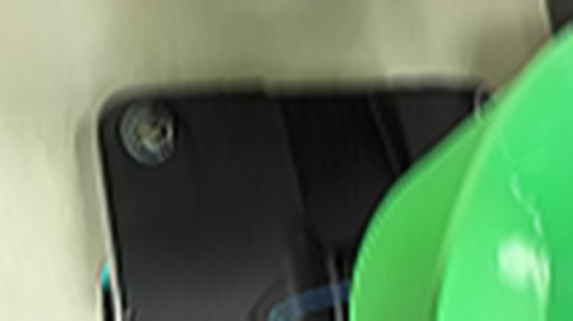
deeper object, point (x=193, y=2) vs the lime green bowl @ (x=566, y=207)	point (x=193, y=2)
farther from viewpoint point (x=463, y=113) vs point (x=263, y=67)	point (x=263, y=67)
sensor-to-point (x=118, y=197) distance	0.46 m
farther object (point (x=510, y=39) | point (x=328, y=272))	point (x=510, y=39)
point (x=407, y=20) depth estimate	1.07 m
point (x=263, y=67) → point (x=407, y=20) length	0.43 m
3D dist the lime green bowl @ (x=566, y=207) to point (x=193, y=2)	0.81 m
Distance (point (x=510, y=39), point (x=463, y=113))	0.71 m
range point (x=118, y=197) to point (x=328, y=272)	0.24 m
